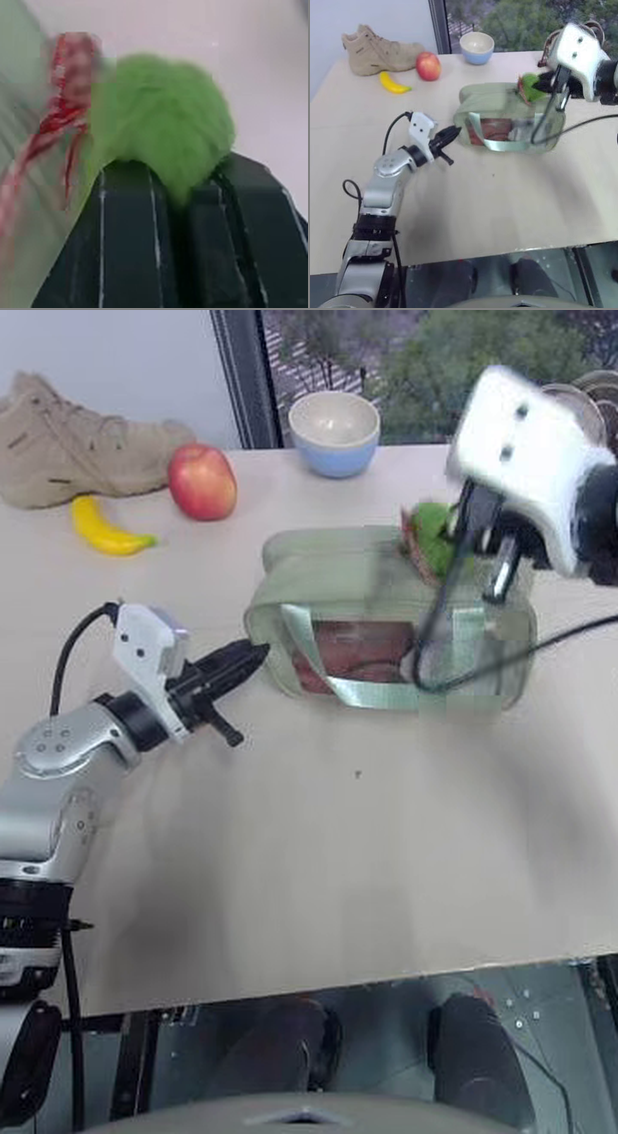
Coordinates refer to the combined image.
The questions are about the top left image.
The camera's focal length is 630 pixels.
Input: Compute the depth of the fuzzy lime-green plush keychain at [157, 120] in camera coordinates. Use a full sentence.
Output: Seen from the camera, the fuzzy lime-green plush keychain at [157, 120] lies at a depth of 9.1 cm.
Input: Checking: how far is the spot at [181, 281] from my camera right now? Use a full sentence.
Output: The camera's distance to the spot at [181, 281] comes out to 7.5 cm.
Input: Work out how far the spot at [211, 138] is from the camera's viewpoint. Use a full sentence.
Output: The spot at [211, 138] sits 9.1 cm from the camera.
